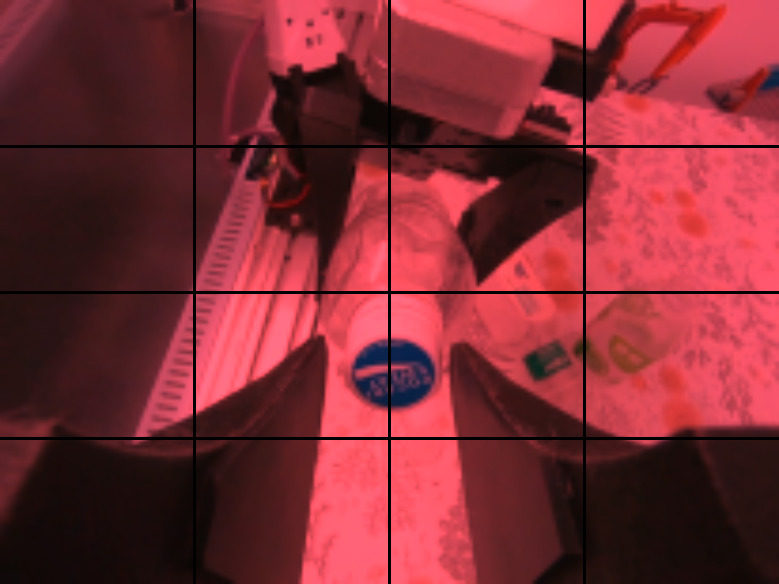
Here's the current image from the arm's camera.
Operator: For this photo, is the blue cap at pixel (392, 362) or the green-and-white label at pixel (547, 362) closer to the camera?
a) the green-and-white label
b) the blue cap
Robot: b
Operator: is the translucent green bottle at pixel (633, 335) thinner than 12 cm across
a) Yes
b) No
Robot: a
